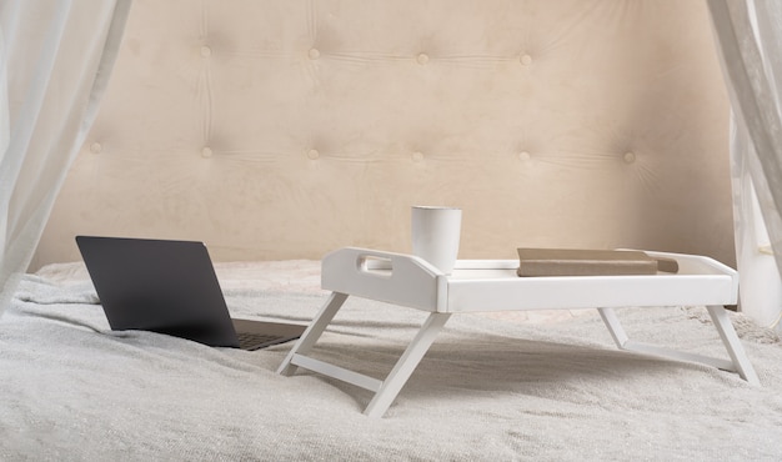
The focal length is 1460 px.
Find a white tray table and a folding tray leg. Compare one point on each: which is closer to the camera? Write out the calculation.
White tray table: at (510, 296), depth ≈ 211.5 cm
Folding tray leg: at (682, 356), depth ≈ 248.2 cm
Comparison: 211.5 < 248.2
Answer: white tray table
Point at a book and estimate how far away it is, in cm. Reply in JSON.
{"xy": [588, 262], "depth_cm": 224.2}
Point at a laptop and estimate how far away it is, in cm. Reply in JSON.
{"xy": [171, 294], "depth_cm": 249.0}
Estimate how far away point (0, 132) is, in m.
1.93
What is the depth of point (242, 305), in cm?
293.3
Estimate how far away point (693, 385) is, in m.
2.31
